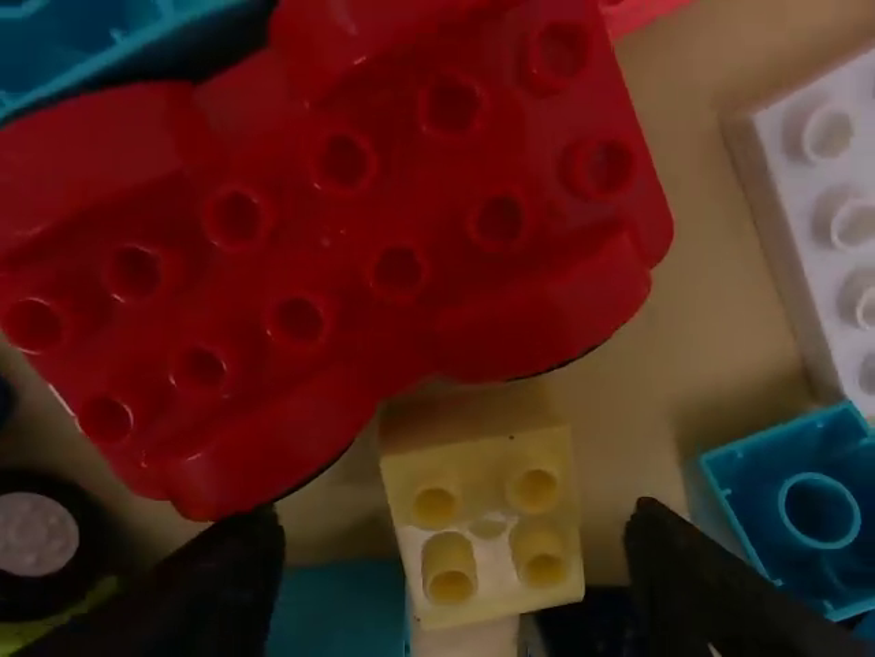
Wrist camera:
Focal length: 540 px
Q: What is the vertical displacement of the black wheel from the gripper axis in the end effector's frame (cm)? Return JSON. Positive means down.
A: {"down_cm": 0.2}
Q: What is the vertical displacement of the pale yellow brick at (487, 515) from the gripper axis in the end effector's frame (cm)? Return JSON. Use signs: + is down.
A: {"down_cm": -0.4}
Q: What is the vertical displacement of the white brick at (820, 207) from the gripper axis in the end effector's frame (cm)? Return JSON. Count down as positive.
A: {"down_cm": -5.1}
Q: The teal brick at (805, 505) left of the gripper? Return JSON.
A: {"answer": false}
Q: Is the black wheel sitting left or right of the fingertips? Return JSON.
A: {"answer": "left"}
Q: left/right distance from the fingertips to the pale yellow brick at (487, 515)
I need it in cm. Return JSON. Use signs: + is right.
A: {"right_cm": 0.6}
